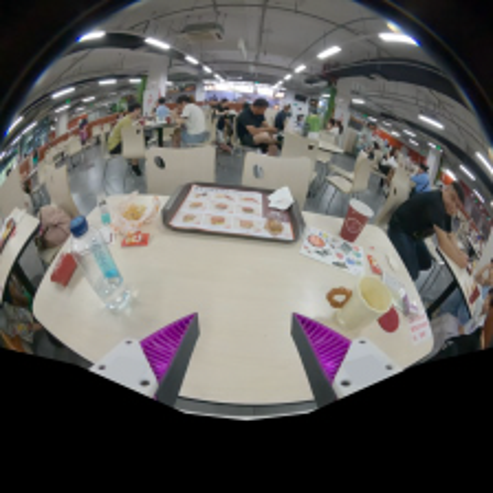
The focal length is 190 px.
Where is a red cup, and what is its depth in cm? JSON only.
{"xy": [355, 221], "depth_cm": 52.3}
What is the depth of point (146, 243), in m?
0.46
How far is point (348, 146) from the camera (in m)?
5.29
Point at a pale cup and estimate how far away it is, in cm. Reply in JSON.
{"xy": [375, 296], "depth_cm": 33.3}
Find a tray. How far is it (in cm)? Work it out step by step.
Position in the image: (232, 212)
Opposite edges: (166, 204), (302, 217)
Size in the image = sqrt((302 - 166)**2 + (217 - 204)**2) = 137 px
True size ~ 42.4 cm
Distance from the camera = focal length * true size / size in the image = 190 * 42.4 / 137 = 58.8 cm
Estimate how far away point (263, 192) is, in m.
0.72
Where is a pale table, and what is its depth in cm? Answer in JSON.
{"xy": [243, 287], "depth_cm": 40.6}
